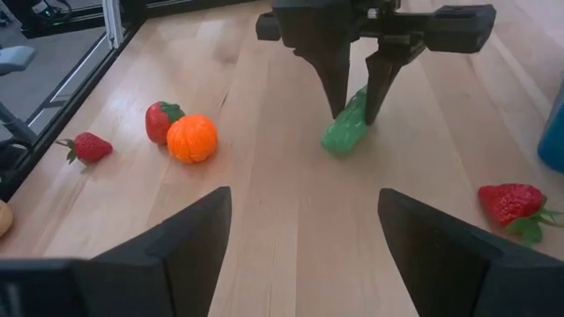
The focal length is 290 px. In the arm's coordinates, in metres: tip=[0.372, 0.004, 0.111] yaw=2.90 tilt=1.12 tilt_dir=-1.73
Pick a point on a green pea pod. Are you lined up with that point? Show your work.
Green pea pod: at (347, 130)
Going straight down, the gripper lands at: (329, 303)
Offset right in the image ~ 0.035 m
Offset up in the image ~ 0.143 m
Image right, in the arm's axes = (cos(yaw), sin(yaw)) = (cos(2.90), sin(2.90)) = (-0.971, 0.239)
Image up, in the arm's axes = (-sin(yaw), cos(yaw)) = (-0.239, -0.971)
Move = offset right * image right + offset up * image up = 0.035 * (-0.971, 0.239) + 0.143 * (-0.239, -0.971) = (-0.068, -0.130) m
Goal = tip + move = (0.372, 0.004) + (-0.068, -0.130) = (0.304, -0.126) m
Distance to move = sqrt((-0.068)**2 + (-0.130)**2) = 0.147 m
Lined up (within 0.02 m)? 0.147 >= 0.02, so no
